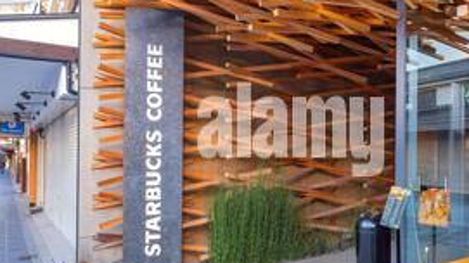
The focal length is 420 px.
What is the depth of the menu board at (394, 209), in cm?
366.2
